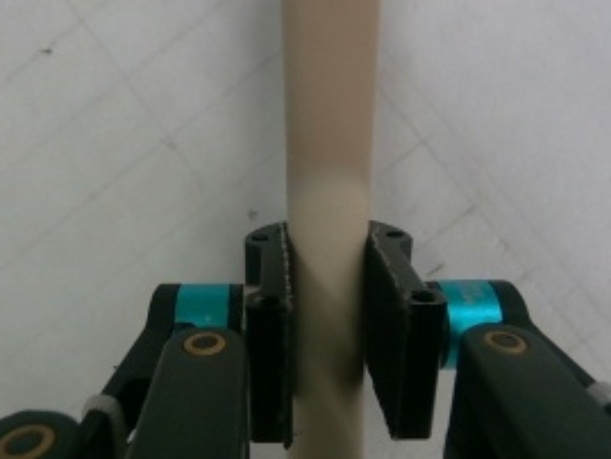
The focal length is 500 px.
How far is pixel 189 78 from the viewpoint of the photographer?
4.86 inches

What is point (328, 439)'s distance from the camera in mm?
89

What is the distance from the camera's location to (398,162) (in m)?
0.12

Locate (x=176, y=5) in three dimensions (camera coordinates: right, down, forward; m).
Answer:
(-0.033, -0.057, 0.125)

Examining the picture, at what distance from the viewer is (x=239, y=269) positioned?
4.69 inches

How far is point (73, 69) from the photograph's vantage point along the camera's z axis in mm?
124

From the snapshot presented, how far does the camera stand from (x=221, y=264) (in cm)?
11.9

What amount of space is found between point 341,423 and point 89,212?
7.9 centimetres

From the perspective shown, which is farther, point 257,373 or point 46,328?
point 46,328

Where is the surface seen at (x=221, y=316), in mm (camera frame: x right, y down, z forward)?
(-13, 13, 75)

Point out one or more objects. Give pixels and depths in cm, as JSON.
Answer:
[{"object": "handle", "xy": [332, 110], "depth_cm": 8.1}]

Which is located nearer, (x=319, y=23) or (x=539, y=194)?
(x=319, y=23)

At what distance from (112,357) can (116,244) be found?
0.092 ft

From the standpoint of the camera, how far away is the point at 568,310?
0.385ft

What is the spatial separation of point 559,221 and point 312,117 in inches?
2.82

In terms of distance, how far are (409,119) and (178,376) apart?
0.286ft

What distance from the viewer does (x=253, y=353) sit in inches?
2.82
